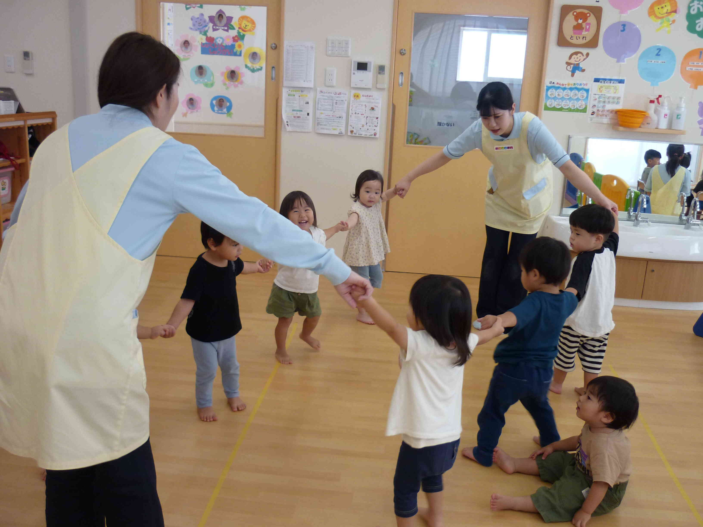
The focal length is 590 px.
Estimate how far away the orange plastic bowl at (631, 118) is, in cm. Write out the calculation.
Opposite edges: (615, 112), (648, 114)
Real span ≈ 21.9 cm
Span in the image = sqrt((648 - 615)^2 + (114 - 112)^2) = 33 px
Distance = focal length * real span / span in the image = 590 * 21.9 / 33 = 391.5 cm
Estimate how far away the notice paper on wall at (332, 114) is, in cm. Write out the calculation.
Opposite edges: (332, 88), (332, 134)
Real span ≈ 33.0 cm
Span in the image = 134 - 88 = 46 px
Distance = focal length * real span / span in the image = 590 * 33.0 / 46 = 423.3 cm
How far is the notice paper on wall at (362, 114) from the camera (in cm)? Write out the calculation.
Opposite edges: (364, 91), (364, 136)
Real span ≈ 33.0 cm
Span in the image = 136 - 91 = 45 px
Distance = focal length * real span / span in the image = 590 * 33.0 / 45 = 432.7 cm
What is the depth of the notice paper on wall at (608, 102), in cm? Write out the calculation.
Opposite edges: (606, 78), (606, 123)
Real span ≈ 31.2 cm
Span in the image = 123 - 78 = 45 px
Distance = focal length * real span / span in the image = 590 * 31.2 / 45 = 409.1 cm
